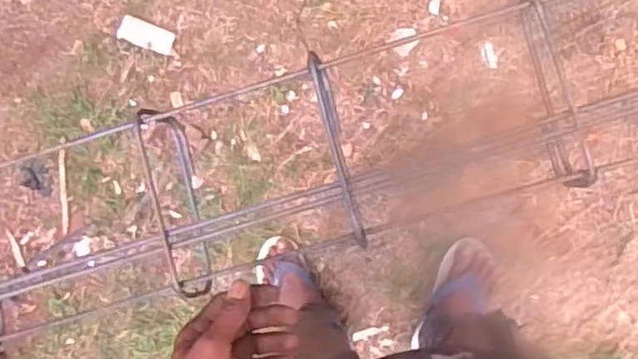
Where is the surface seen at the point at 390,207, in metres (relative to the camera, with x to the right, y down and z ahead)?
(0.140, 0.054, 1.295)

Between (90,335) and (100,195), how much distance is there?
292 mm

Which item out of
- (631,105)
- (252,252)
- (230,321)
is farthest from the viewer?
(252,252)

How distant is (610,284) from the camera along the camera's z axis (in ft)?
3.98

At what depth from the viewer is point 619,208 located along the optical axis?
3.929ft

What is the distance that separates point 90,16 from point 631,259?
3.872ft

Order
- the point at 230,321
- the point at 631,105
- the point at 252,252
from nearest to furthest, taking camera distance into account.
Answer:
the point at 230,321 < the point at 631,105 < the point at 252,252

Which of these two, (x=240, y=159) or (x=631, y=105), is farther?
(x=240, y=159)

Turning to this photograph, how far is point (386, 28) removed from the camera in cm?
131.4

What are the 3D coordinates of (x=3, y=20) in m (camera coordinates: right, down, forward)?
(-0.680, -0.343, 1.427)

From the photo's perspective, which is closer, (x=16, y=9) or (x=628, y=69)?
(x=628, y=69)

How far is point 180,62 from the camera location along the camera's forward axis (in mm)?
1378

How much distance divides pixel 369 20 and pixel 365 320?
595mm

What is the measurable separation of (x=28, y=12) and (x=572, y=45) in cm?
112.1

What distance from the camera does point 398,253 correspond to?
1.29m

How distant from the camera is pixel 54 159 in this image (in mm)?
1413

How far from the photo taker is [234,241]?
1.35 metres

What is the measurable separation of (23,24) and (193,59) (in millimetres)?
390

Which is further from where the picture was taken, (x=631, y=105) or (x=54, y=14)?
(x=54, y=14)

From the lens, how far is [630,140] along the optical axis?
1.21 m

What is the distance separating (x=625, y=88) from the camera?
3.982 ft

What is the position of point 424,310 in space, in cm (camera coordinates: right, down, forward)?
(20.4, 25.2, 127.9)

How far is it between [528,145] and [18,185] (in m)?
1.05
